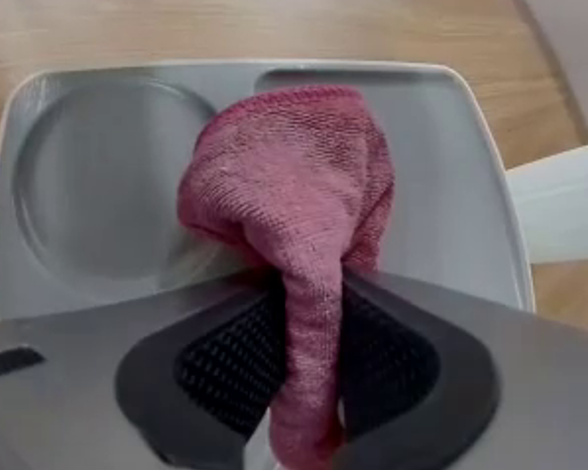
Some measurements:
Need to know the nearer one: the surface at (274, 244) or the surface at (229, 46).
=> The surface at (274, 244) is closest.
Based on this photo, what's the distance between the pink cloth near (290, 201) and the surface at (565, 319)?
=> roughly 39.5 cm
Give me the range from the camera to the pink cloth near (290, 201).
=> I'd estimate 10.1 cm.
How far is it from the surface at (274, 244) over to the surface at (467, 46)?
=> I get 35.9 cm.
Please tell me the depth of the surface at (467, 46) as seen from the camera.
=> 27.4 cm.
Between the surface at (565, 319) and the surface at (83, 280), what's closest to the camera?
=> Should be the surface at (83, 280).
